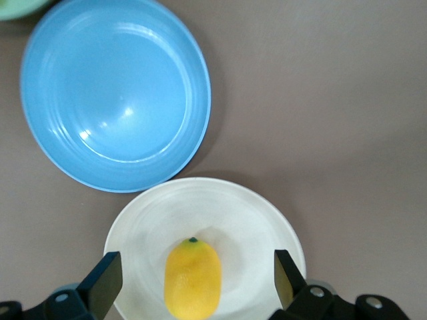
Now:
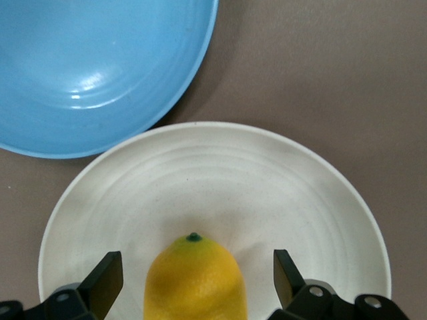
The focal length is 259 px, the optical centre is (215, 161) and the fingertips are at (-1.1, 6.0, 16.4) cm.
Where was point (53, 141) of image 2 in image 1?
[113, 182]
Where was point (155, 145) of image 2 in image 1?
[172, 186]
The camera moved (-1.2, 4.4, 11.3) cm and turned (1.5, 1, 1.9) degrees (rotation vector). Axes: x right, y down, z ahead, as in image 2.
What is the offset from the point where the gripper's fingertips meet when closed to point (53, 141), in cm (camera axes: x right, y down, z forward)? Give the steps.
In image 1: (113, 182)
Lens distortion: small
With the camera's turn undone = (113, 182) rotated by (-1.5, -1, -1.9) degrees = (108, 192)
Parallax in x = 108 - 53 = 55 px
Pixels from centre = 108 - 215 = -107 px
Depth = (focal length · move right - pixels from centre · move ahead) / parallax = (259 · (-1.2) - (-107) · 11.3) / 55 = (-310.8 - (-1209.1)) / 55 = 898.3 / 55 = 16.3 cm
Right of the camera = (x - centre x) · depth / focal length = (53 - 215) · 16.3 / 259 = -10.2 cm
Down from the camera = (y - centre y) · depth / focal length = (141 - 161) · 16.3 / 259 = -1.3 cm
From the fingertips = (right, down, depth) - fingertips = (-10.2, -1.3, 16.3) - (-1.1, 6.0, 16.4) = (-9.1, -7.3, -0.1) cm
Between the fingers? no
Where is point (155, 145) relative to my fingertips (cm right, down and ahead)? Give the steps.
In image 1: (172, 186)
Lens distortion: small
With the camera's turn undone = (172, 186) rotated by (-1.5, -1, -1.9) degrees = (168, 194)
Parallax in y = 194 - 145 = 49 px
Pixels from centre = 194 - 161 = 33 px
Depth = (focal length · move down - pixels from centre · move ahead) / parallax = (259 · 4.4 - 33 · 11.3) / 49 = (1139.6 - 372.9) / 49 = 766.7 / 49 = 15.6 cm
Right of the camera = (x - centre x) · depth / focal length = (155 - 215) · 15.6 / 259 = -3.6 cm
Down from the camera = (y - centre y) · depth / focal length = (145 - 161) · 15.6 / 259 = -1.0 cm
From the fingertips = (right, down, depth) - fingertips = (-3.6, -1.0, 15.6) - (-1.1, 6.0, 16.4) = (-2.5, -7.0, -0.8) cm
Between the fingers? no
